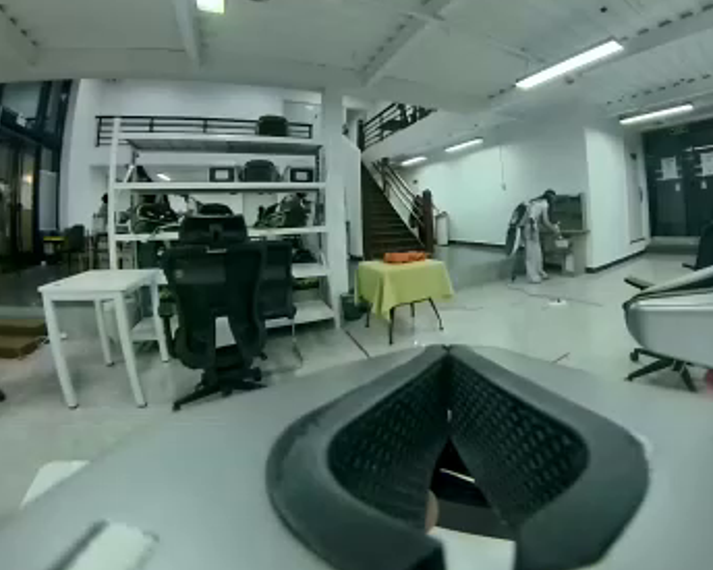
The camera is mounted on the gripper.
The camera sees the yellow-clothed table at (401, 287) at a depth of 2.70 meters.
In terms of distance to the camera, between the spot at pixel (651, 164) and the spot at pixel (471, 11) the larger belongs to the spot at pixel (651, 164).
Comparing the spot at pixel (245, 187) and the spot at pixel (583, 233), the smaller distance from the camera belongs to the spot at pixel (245, 187).
The range from the camera to the spot at pixel (614, 131) is 3.80 meters.
Along the camera's viewing axis, the spot at pixel (457, 200) is 6.21 meters out.
Along the camera's viewing axis, the spot at pixel (293, 13) is 2.16 meters out.
The distance separating the yellow-clothed table at (401, 287) and the spot at pixel (293, 13) is roughly 2.61 meters.
